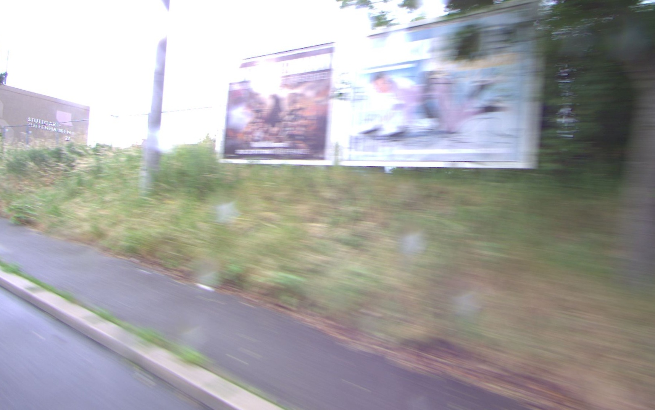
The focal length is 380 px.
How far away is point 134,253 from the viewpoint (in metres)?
6.79

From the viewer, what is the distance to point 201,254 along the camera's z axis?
19.9 feet

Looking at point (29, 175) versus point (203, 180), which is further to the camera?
point (29, 175)

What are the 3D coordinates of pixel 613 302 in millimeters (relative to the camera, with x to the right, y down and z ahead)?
(2946, 961, 3784)

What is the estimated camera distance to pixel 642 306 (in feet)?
11.5

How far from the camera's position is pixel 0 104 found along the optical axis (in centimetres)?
4737

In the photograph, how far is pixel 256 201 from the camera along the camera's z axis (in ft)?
24.3

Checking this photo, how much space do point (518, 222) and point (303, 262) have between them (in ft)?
10.5

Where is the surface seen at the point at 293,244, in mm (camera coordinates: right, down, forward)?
(-514, 584, 5750)

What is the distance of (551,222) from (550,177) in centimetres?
114

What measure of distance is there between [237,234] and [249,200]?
4.38 feet

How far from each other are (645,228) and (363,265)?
3190 mm

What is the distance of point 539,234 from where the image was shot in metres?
4.79

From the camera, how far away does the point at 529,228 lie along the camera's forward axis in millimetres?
5144

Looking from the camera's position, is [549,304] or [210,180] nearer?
[549,304]

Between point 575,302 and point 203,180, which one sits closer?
point 575,302

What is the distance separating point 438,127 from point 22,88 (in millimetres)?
59709

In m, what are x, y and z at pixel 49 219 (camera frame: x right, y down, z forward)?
(-6.03, 0.31, 8.38)

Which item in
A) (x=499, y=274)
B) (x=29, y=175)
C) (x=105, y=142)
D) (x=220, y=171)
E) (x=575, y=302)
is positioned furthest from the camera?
(x=105, y=142)

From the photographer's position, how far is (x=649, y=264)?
155 inches

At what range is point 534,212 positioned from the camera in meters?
5.53

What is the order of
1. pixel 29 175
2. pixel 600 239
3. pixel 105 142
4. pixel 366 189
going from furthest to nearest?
pixel 105 142
pixel 29 175
pixel 366 189
pixel 600 239

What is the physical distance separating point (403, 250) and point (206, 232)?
3068 mm
